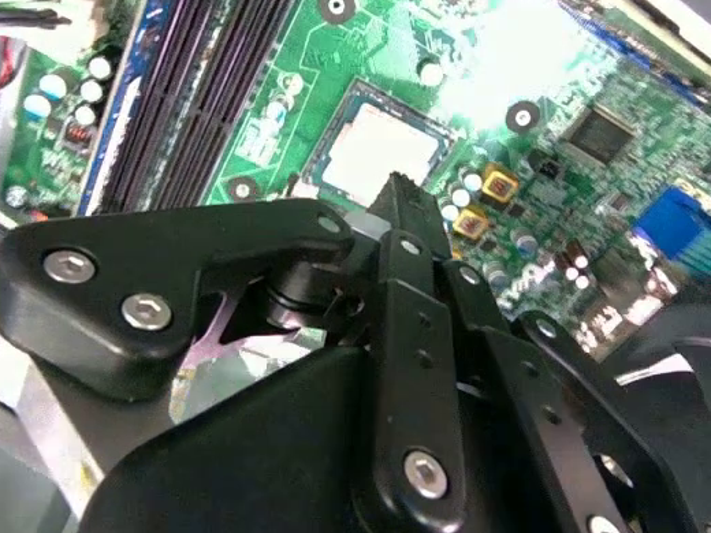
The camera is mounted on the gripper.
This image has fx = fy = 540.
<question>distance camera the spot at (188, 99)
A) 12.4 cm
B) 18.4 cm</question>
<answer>B)</answer>
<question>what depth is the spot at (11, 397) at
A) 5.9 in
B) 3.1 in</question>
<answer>B)</answer>
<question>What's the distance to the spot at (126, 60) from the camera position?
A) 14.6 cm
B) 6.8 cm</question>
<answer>A)</answer>
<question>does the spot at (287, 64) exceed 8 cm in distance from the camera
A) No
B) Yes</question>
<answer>B)</answer>
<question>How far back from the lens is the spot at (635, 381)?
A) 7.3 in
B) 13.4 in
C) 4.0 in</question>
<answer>A)</answer>
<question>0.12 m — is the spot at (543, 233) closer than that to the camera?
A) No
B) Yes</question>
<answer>A)</answer>
